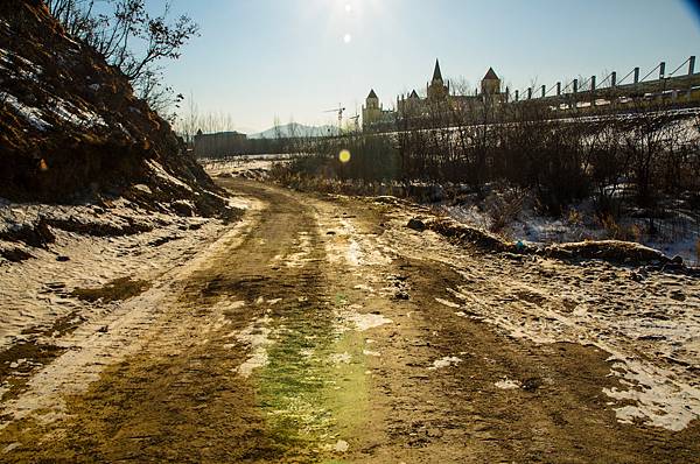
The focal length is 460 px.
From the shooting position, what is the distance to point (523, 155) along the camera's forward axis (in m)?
18.6

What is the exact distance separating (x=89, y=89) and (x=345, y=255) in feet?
34.1

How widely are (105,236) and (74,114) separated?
419 centimetres

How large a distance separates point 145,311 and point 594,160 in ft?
53.2

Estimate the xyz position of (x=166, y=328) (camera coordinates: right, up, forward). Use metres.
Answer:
(-1.87, -0.98, 4.66)

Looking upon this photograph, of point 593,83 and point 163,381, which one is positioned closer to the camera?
point 163,381

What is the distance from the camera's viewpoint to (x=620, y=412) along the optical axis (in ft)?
10.2

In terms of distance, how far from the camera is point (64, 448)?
8.63ft

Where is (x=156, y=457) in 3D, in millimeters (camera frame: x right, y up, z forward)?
(-1076, -1258, 2553)

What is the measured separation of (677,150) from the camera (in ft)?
51.3

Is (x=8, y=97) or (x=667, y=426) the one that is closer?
(x=667, y=426)

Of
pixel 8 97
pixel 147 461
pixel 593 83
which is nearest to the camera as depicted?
pixel 147 461

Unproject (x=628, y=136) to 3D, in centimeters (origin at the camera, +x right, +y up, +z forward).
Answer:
(987, 337, 1625)

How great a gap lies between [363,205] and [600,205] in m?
7.88

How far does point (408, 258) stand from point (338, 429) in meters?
5.36

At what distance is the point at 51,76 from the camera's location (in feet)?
38.5

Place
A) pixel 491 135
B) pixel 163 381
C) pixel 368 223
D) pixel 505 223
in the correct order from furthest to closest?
pixel 491 135, pixel 505 223, pixel 368 223, pixel 163 381

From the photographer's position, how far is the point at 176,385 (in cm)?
342

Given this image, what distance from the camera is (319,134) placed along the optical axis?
47719 millimetres

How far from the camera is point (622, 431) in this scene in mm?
2865

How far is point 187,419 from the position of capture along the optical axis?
2.95m

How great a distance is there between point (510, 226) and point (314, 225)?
269 inches

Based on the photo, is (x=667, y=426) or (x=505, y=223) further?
(x=505, y=223)
